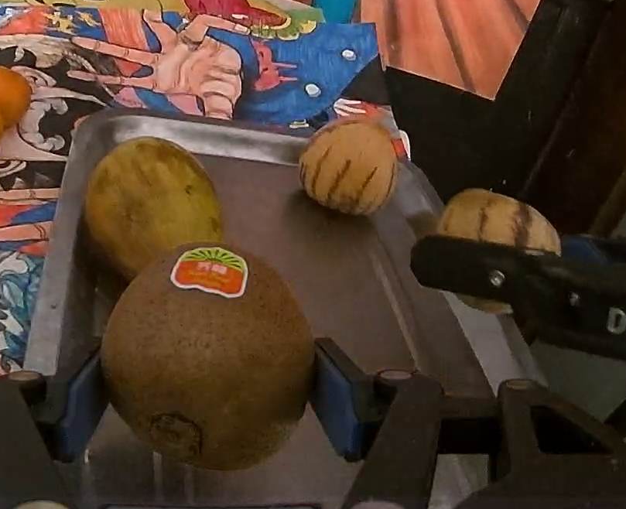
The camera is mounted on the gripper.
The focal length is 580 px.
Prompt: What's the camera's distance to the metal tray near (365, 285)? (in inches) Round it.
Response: The camera is 11 in from the metal tray near (365, 285).

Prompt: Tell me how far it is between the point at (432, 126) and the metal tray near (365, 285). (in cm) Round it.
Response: Approximately 76 cm.

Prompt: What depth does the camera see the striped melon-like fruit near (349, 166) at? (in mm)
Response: It's about 285 mm away.

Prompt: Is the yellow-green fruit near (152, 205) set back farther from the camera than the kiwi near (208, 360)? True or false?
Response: True.

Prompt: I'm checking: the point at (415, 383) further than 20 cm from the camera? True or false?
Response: False.

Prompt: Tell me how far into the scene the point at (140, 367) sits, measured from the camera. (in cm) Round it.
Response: Its depth is about 12 cm.

